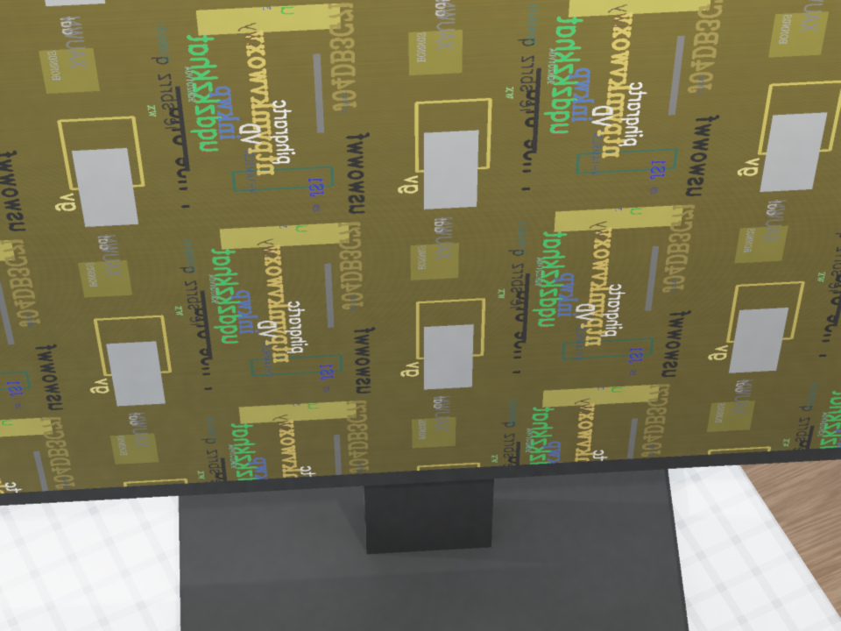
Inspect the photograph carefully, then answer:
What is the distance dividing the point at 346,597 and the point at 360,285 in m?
0.224

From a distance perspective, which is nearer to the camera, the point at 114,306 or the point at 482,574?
the point at 114,306

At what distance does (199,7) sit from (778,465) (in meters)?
1.142

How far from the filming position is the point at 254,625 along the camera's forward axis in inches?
46.51

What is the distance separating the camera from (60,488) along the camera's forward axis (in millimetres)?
1117

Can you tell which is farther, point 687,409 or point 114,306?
point 687,409

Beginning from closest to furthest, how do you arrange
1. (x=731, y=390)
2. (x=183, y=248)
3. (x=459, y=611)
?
1. (x=183, y=248)
2. (x=731, y=390)
3. (x=459, y=611)

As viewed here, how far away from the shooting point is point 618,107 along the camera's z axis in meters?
0.930

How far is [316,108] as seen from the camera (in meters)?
0.920

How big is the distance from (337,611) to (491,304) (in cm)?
21.7

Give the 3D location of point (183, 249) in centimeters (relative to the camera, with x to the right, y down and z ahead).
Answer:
(-8.5, -2.4, 98.3)

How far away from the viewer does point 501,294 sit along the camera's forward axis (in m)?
1.020

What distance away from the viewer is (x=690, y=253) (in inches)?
39.58

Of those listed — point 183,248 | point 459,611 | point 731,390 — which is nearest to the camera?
point 183,248

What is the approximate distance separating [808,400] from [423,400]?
156 millimetres

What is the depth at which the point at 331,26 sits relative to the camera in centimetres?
88.5

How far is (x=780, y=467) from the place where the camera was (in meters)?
1.947

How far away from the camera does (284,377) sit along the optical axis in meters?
1.058

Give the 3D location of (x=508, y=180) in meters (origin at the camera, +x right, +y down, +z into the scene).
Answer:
(0.031, -0.047, 0.961)

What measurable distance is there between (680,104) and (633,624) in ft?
1.063

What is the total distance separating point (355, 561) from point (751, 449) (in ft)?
0.617

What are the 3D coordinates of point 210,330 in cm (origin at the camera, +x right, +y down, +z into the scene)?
(-7.9, 0.6, 102.8)
